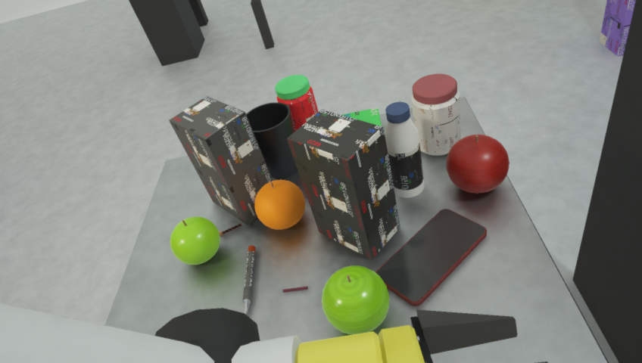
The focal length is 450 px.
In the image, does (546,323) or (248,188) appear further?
(248,188)

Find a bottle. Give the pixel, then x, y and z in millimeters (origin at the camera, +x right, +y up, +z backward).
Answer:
(403, 150), at (108, 40, -587)

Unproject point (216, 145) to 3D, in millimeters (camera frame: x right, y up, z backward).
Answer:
(-137, 47, -586)

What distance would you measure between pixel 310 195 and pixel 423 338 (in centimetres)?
27.4

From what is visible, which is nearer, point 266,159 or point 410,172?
point 410,172

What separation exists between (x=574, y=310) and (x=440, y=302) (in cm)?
13.4

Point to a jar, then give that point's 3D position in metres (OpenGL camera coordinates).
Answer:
(437,113), at (0.164, 0.097, -0.636)

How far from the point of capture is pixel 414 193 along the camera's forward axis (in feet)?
2.095

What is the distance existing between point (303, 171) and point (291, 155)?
17.3 centimetres

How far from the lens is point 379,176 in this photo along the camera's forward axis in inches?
20.64

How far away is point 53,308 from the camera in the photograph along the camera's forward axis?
60.57 inches

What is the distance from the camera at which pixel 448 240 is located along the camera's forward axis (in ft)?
1.836

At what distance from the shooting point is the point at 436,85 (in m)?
0.640

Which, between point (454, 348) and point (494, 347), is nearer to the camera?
point (454, 348)

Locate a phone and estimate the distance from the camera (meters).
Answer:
[431,255], 0.549 meters

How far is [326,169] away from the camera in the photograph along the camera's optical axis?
50.8cm

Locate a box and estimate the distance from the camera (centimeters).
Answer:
[347, 180], 49.3 centimeters

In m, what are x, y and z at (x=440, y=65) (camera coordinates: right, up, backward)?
(0.571, 0.553, -2.141)

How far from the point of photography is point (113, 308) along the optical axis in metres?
0.614

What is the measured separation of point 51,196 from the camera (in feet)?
6.790

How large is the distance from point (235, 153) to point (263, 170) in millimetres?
60
